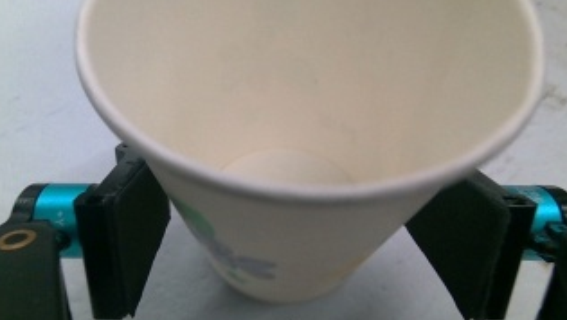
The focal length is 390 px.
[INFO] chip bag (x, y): No chip bag in this image.
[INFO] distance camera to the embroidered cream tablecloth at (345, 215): Not in this picture.
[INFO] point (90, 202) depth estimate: 6.8 centimetres.
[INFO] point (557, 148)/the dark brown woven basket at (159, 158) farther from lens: Not found.
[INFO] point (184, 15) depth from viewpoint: 8.1 centimetres.
